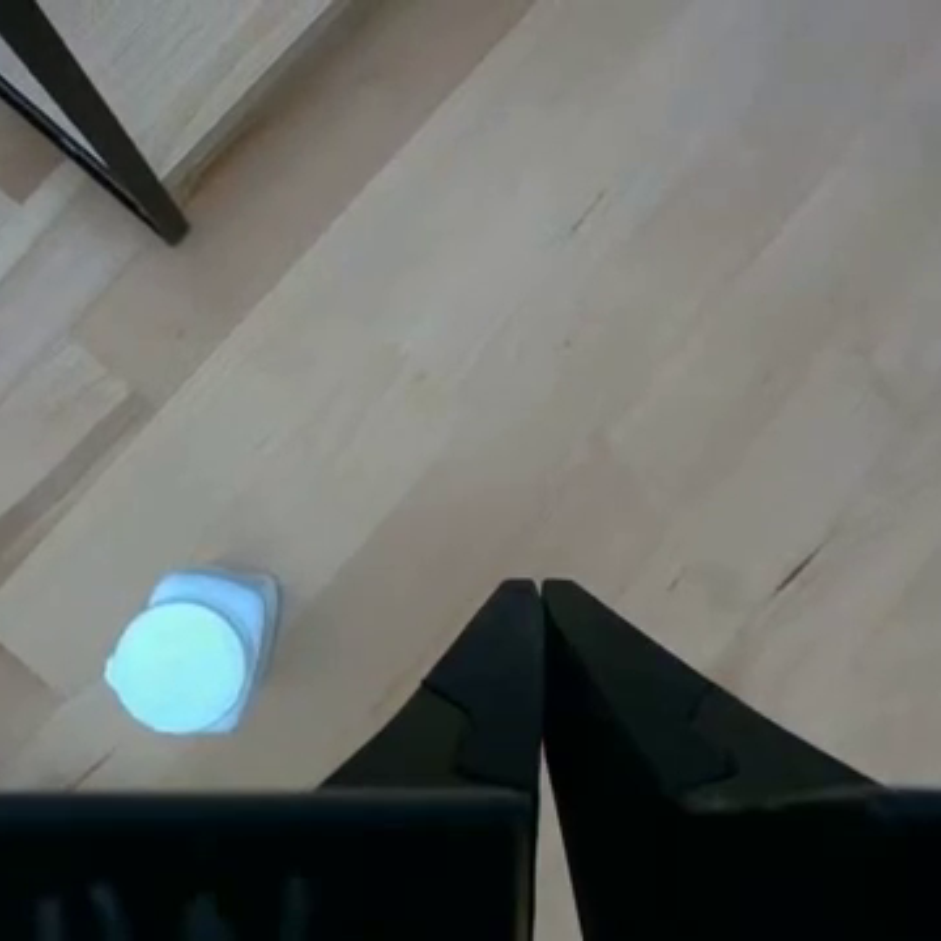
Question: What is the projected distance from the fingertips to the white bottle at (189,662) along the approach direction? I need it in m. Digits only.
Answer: 0.121

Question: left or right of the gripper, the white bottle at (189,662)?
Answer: left

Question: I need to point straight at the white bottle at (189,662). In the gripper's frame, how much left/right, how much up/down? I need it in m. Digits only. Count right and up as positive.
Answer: [-0.089, -0.082]

